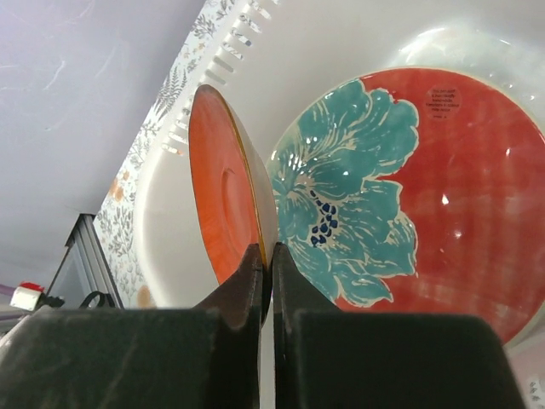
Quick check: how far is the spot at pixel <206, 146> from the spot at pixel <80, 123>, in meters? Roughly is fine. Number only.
0.54
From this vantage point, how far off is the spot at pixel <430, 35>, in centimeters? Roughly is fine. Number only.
29
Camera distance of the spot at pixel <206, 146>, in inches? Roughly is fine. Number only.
7
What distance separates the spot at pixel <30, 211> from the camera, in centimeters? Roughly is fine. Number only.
65
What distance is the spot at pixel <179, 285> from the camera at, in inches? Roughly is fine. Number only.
11
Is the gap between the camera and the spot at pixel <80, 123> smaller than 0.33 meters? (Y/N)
N
